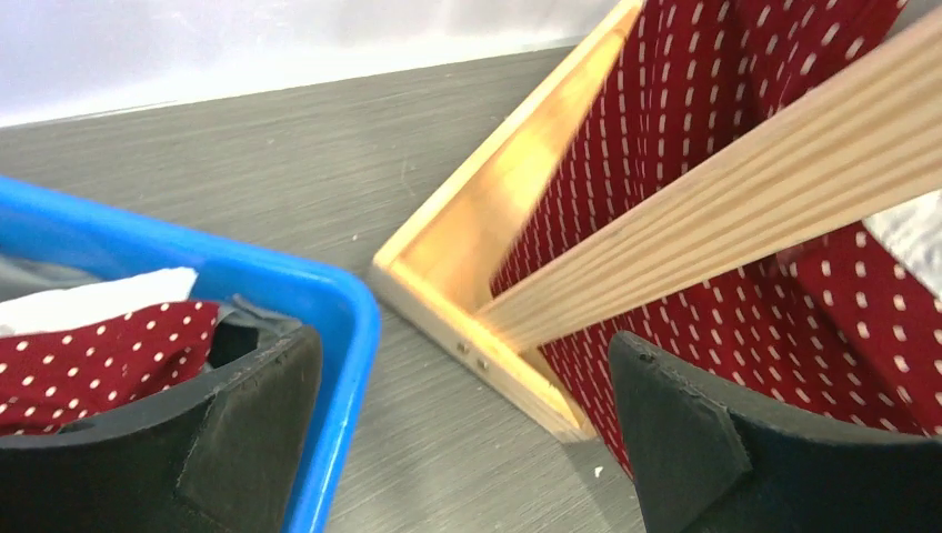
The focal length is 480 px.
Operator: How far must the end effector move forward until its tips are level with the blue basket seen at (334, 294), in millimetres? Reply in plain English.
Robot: The remaining forward travel before the fingers are even with the blue basket seen at (334, 294) is 108 millimetres.
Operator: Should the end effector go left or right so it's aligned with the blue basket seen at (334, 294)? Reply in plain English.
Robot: To bring the tool in line with the blue basket seen at (334, 294), nudge it left.
